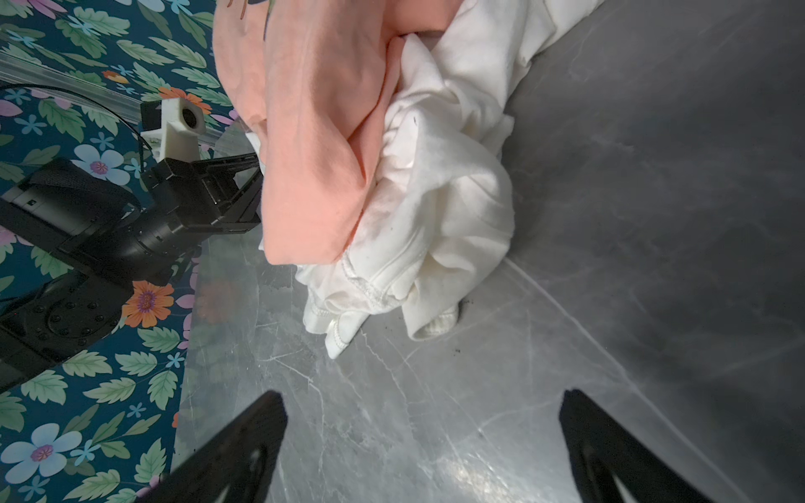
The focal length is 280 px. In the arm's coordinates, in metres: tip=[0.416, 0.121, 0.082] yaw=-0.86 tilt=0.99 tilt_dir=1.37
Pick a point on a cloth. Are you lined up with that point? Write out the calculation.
Cloth: at (308, 61)
Where the gripper would land if lowered straight down: (505, 376)
Offset right in the image ~ -0.032 m
Offset up in the image ~ 0.127 m
Image right, in the arm's axes = (cos(yaw), sin(yaw)) = (cos(-0.86), sin(-0.86)) = (0.652, -0.758)
Image up, in the arm's axes = (-sin(yaw), cos(yaw)) = (0.758, 0.652)
Move = offset right * image right + offset up * image up = -0.032 * (0.652, -0.758) + 0.127 * (0.758, 0.652) = (0.075, 0.107) m
New position = tip + move = (0.416, 0.121) + (0.075, 0.107) = (0.491, 0.228) m
Distance to move = sqrt(0.075**2 + 0.107**2) = 0.131 m
Lined up (within 0.02 m)? 0.131 >= 0.02, so no
